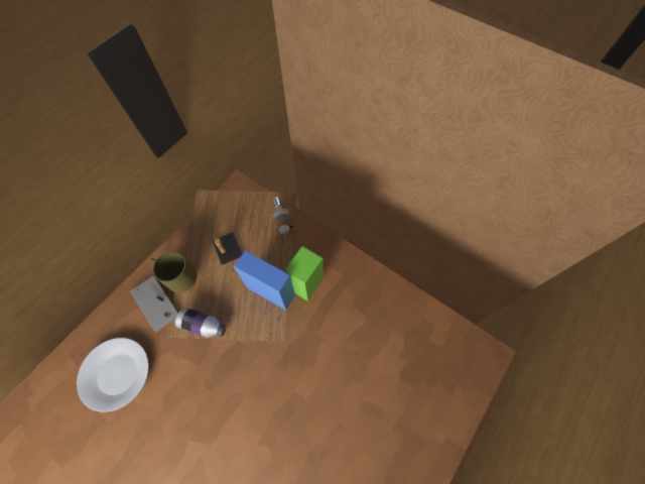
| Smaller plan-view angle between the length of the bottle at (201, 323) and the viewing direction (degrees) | 71 |
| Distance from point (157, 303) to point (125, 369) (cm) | 18 |
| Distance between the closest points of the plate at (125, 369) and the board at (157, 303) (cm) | 5 |
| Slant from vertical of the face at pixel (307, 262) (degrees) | 90 |
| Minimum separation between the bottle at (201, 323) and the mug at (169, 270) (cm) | 6 |
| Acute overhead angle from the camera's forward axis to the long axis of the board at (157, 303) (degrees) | 38 |
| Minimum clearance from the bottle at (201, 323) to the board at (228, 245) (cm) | 15 |
